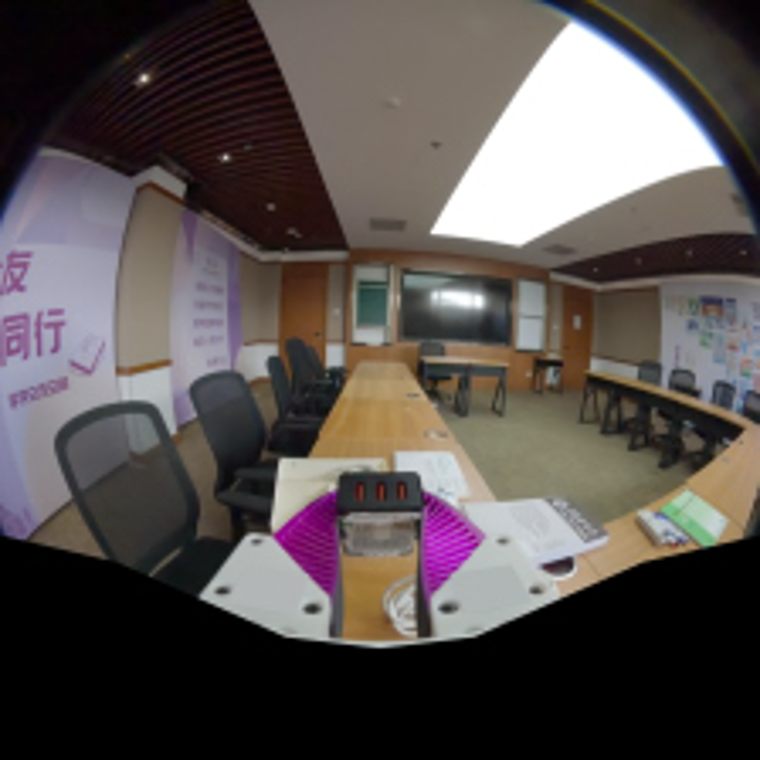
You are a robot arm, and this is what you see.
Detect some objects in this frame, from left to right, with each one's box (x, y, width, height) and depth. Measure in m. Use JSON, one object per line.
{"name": "purple banner", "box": [170, 210, 71, 214], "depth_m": 3.117}
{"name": "black mesh office chair", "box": [190, 370, 88, 169], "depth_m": 1.203}
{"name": "black mesh office chair", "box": [268, 356, 54, 102], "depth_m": 1.696}
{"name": "wooden door", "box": [278, 265, 51, 101], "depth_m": 5.370}
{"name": "black mesh office chair", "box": [285, 336, 54, 78], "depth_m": 2.448}
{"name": "black mesh office chair", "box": [305, 343, 41, 51], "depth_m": 2.723}
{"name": "white cable", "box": [383, 577, 34, 61], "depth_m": 0.306}
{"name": "black flat screen", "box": [400, 271, 112, 75], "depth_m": 5.417}
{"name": "black mesh office chair", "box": [417, 339, 34, 58], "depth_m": 4.769}
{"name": "open book", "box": [465, 499, 142, 64], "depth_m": 0.443}
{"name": "wooden door", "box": [560, 285, 34, 105], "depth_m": 5.634}

